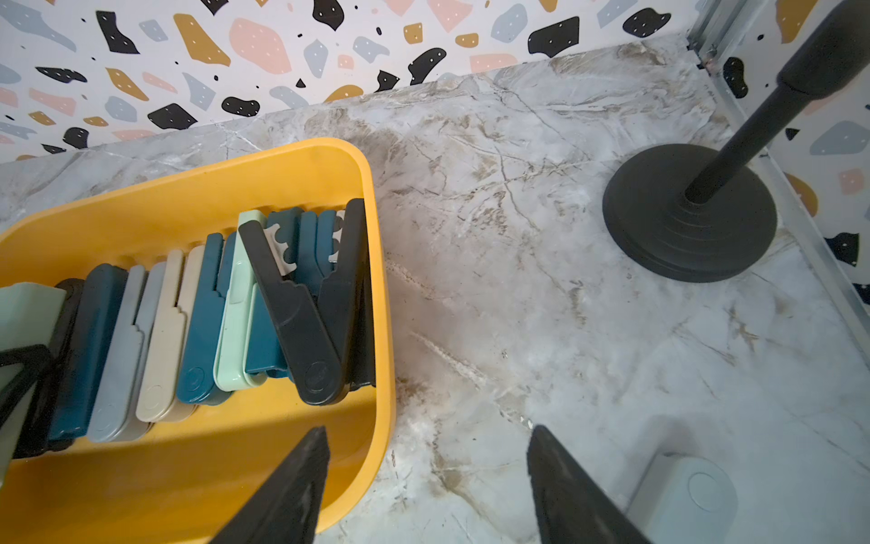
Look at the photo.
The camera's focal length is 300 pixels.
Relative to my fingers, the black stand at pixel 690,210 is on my right.
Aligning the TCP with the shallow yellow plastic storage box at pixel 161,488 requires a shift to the left.
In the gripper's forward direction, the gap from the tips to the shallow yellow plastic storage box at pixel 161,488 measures 7 centimeters.
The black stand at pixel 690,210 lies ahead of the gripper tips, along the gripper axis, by 16 centimeters.
